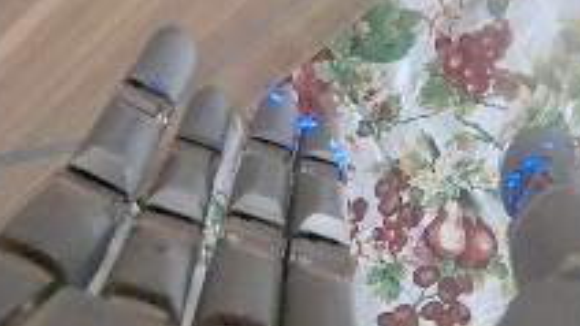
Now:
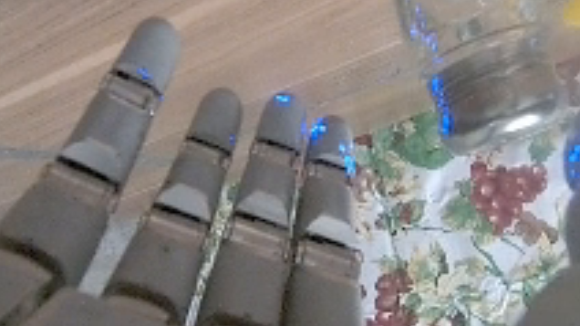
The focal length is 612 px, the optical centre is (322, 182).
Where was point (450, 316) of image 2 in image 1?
[454, 196]
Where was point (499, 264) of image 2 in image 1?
[487, 129]
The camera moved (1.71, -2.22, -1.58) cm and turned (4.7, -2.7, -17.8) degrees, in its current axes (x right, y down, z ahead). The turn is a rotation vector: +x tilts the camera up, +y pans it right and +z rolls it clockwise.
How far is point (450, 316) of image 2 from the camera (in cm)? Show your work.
Same point in image 1: (454, 196)
Lens distortion: small, but non-square pixels can throw off triangulation
Depth ~ 75.6 cm
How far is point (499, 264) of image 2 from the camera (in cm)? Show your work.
Same point in image 1: (487, 129)
Lens distortion: small, but non-square pixels can throw off triangulation
Depth ~ 73.6 cm
